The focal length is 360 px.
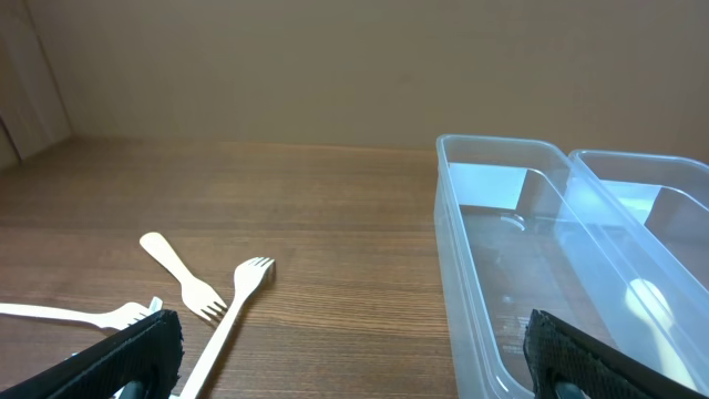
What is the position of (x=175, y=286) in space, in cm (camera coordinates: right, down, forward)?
(-16.8, 8.0, 33.2)

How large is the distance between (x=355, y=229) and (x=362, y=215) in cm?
3.1

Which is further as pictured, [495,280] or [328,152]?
[328,152]

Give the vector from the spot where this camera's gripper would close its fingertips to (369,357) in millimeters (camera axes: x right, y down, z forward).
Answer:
(11, 87, 180)

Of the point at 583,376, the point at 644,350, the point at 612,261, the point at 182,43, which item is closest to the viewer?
the point at 583,376

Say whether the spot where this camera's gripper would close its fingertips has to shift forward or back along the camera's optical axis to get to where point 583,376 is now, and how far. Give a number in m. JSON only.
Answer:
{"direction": "back", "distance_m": 0.024}

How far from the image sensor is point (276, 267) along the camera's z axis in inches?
14.09

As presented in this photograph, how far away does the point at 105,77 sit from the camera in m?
0.58

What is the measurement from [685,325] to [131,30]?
28.16 inches

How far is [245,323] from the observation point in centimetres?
30.0

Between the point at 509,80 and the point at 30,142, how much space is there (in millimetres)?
750

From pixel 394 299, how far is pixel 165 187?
35.2 cm

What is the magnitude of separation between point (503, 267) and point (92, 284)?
1.304ft

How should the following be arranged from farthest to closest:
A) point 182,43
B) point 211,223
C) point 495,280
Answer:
point 182,43
point 211,223
point 495,280

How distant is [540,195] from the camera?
1.358 ft

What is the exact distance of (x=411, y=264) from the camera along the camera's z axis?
14.43 inches

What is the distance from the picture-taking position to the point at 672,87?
52.7 cm

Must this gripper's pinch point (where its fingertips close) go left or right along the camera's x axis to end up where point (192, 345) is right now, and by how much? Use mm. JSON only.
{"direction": "left", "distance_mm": 127}

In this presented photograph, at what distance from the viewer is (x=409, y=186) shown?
500 mm

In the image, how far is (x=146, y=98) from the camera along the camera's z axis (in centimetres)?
59.5

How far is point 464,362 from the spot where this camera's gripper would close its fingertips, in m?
0.18

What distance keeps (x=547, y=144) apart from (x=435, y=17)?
0.25 metres

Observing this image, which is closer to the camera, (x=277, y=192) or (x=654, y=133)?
(x=277, y=192)

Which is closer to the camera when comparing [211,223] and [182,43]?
[211,223]

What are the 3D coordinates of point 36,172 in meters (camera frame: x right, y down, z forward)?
(-0.463, -0.041, 0.515)

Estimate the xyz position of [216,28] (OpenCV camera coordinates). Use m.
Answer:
(-0.207, -0.256, 0.531)

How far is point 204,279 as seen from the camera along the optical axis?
342mm
